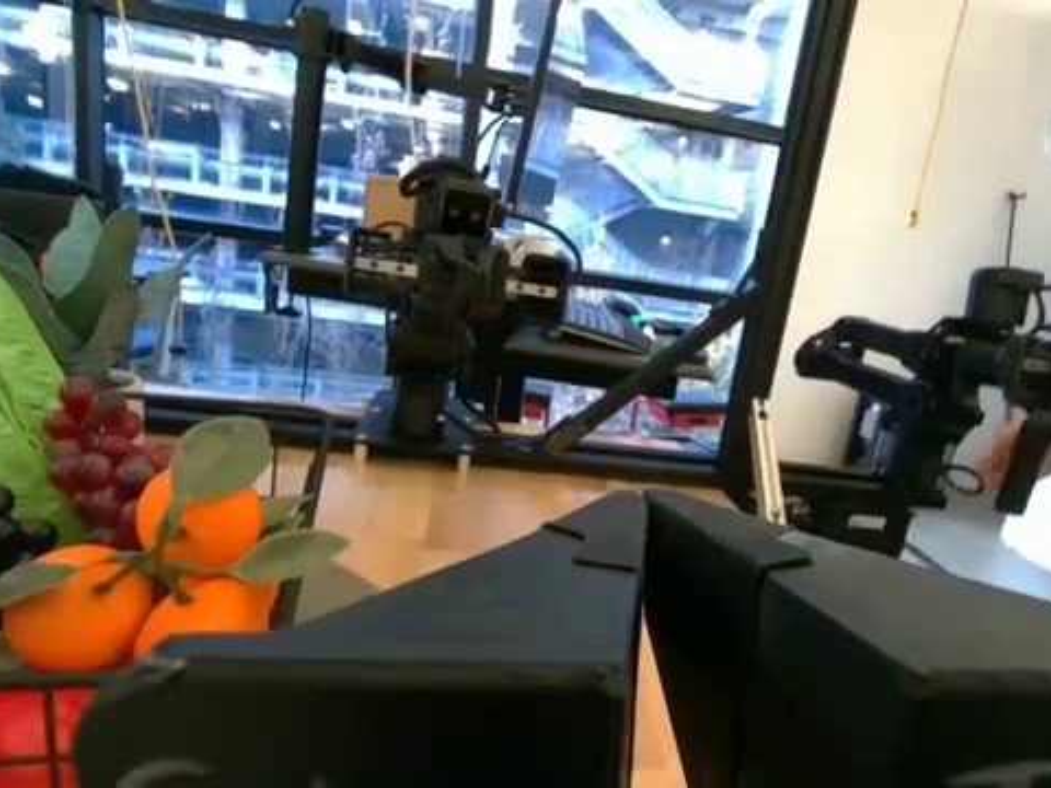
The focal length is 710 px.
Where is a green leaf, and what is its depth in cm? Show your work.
Location: (224, 447)
Opposite edges: (210, 420), (228, 492)
Size in pixels = √((228 - 210)² + (492 - 420)²) = 74 px
Actual size ≈ 3.0 cm
Depth = focal length × actual size / size in pixels = 710 × 3.0 / 74 = 28.8 cm
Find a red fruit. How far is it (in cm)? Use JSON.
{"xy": [97, 469], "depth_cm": 35.8}
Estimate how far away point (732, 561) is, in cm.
6.8
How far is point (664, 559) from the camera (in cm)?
8.5
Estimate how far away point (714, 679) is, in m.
0.072
